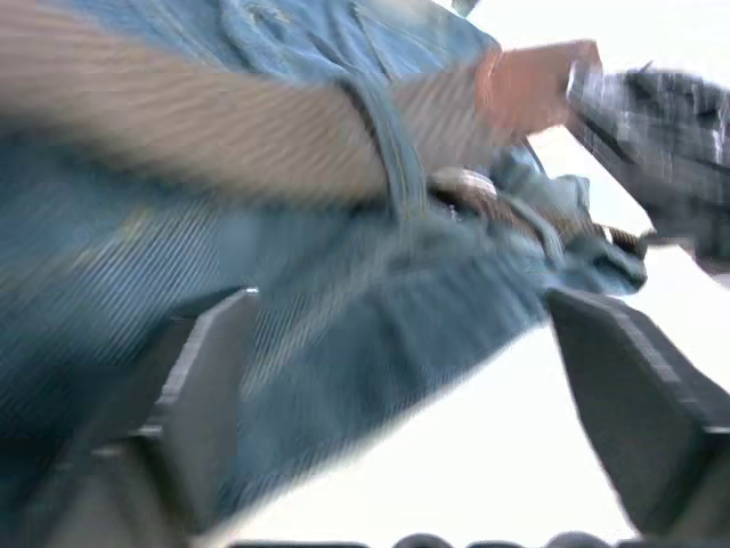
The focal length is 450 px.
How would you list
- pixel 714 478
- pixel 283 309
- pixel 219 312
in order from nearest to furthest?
1. pixel 714 478
2. pixel 219 312
3. pixel 283 309

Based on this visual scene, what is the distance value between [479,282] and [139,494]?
13.5 centimetres

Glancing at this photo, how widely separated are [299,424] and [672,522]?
0.231 feet

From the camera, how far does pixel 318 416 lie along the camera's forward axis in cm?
10.7

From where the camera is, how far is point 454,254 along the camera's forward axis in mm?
172

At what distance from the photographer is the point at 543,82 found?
0.445 feet

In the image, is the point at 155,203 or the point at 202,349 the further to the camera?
the point at 155,203

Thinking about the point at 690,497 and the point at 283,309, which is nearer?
the point at 690,497

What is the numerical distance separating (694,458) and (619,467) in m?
0.02

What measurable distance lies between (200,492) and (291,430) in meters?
0.03

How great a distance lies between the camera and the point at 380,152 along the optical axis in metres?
0.13

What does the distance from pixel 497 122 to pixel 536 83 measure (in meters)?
0.01

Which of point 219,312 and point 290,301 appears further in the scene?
point 290,301

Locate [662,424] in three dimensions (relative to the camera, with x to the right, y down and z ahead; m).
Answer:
(0.045, 0.023, 0.066)

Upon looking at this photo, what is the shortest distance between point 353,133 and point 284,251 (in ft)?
0.13

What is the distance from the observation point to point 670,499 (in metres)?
0.07

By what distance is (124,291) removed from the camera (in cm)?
9.2

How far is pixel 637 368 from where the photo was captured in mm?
72

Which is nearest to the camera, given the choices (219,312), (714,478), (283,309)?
(714,478)

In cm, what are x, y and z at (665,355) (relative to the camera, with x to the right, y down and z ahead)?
(4.8, 1.4, 7.1)

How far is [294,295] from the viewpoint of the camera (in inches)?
4.56

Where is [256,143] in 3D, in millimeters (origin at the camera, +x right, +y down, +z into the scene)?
(-26, -32, 116)

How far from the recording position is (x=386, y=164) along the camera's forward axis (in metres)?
0.13
